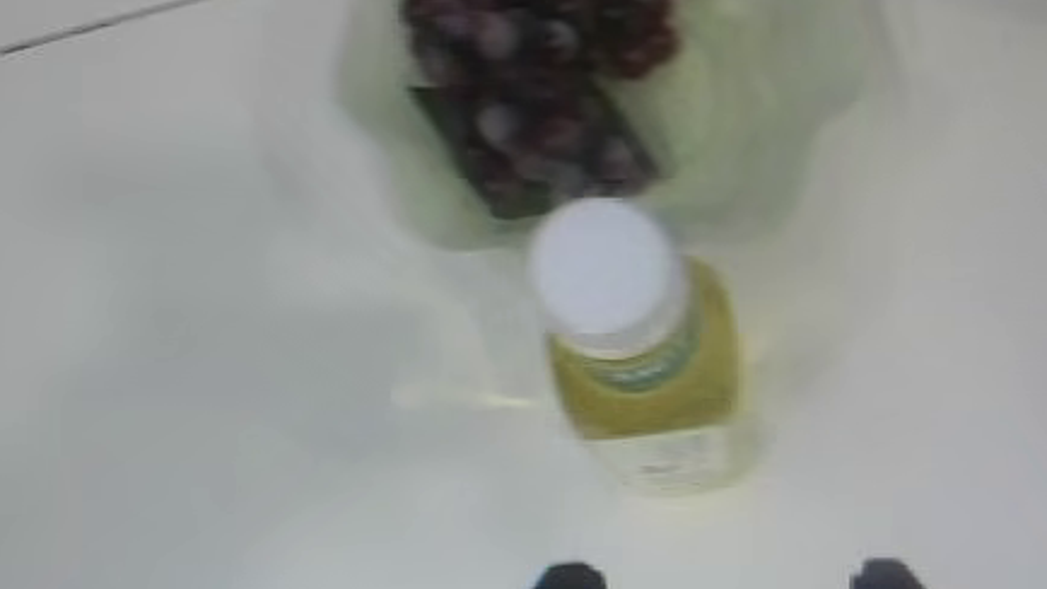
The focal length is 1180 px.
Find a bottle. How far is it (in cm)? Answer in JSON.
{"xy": [642, 334], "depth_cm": 31.1}
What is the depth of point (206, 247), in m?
0.54
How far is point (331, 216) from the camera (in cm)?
53.9
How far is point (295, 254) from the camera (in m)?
0.54
